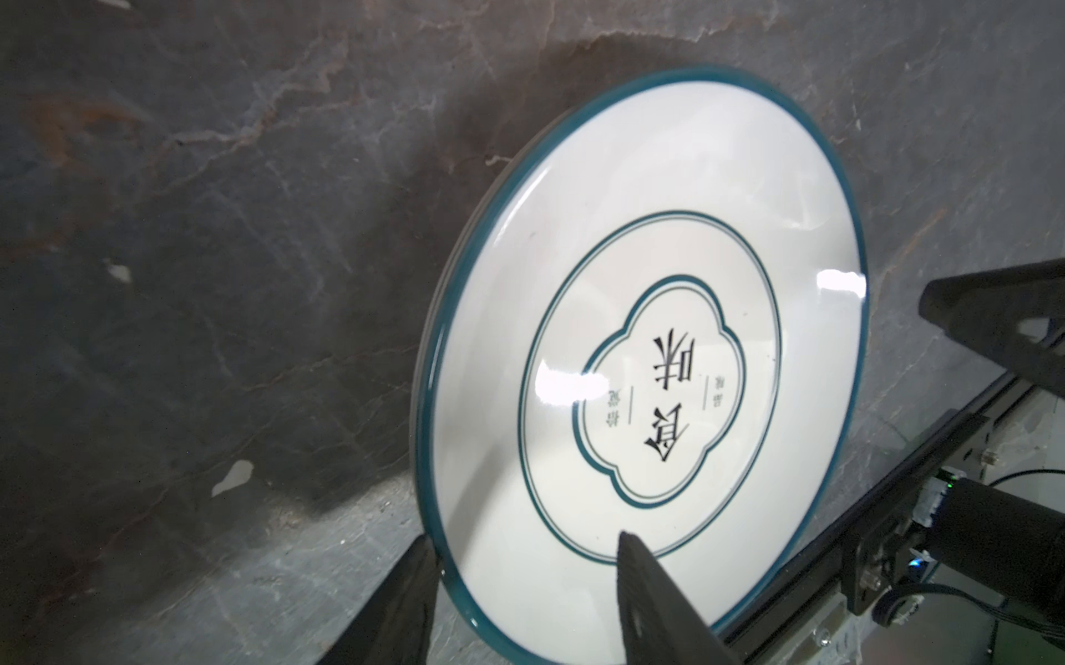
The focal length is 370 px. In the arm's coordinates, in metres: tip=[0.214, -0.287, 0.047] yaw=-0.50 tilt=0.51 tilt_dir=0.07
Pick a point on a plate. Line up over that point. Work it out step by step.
Plate: pixel (638, 372)
Where the gripper would land: (492, 502)
Offset right in the image ≈ 0.061 m
Offset up in the image ≈ 0.029 m
Image right, in the arm's axes = (cos(yaw), sin(yaw)) = (cos(-0.50), sin(-0.50)) = (0.878, -0.479)
Image up, in the arm's axes = (-sin(yaw), cos(yaw)) = (0.479, 0.878)
Move = offset right · image right + offset up · image up = 0.061 · (0.878, -0.479) + 0.029 · (0.479, 0.878) = (0.067, -0.004) m
Target = tip + move = (0.214, -0.287) + (0.067, -0.004) = (0.281, -0.291) m
Distance to move = √(0.067² + (-0.004)²) = 0.067 m
Lined up to begin with (within 0.02 m)? 0.067 ≥ 0.02, so no
